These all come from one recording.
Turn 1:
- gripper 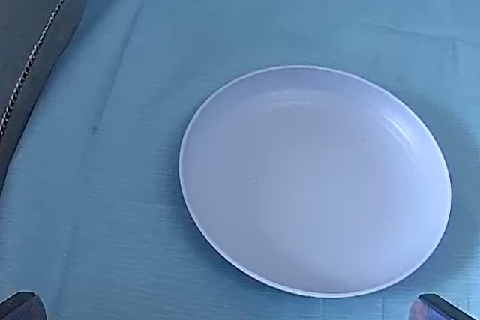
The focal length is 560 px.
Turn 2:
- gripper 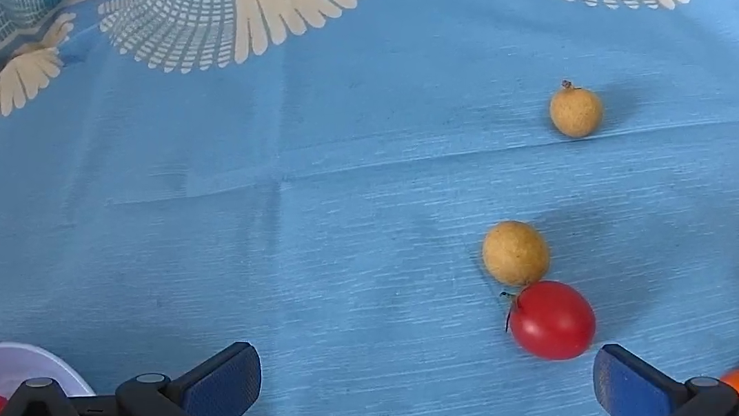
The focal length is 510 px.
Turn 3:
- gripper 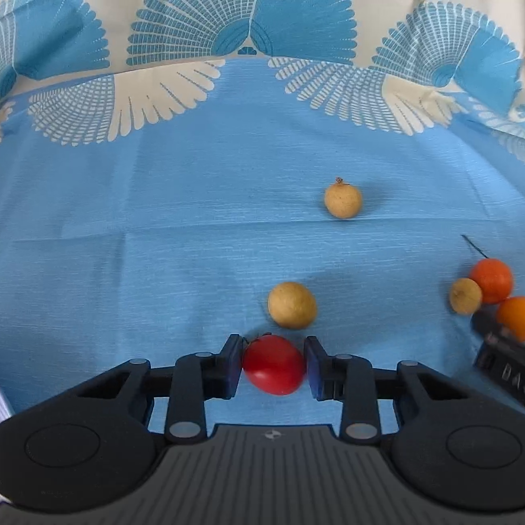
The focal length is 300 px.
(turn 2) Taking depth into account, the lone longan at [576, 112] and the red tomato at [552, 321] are 0.111m apart.
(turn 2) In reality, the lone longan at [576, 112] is 0.028m wide.
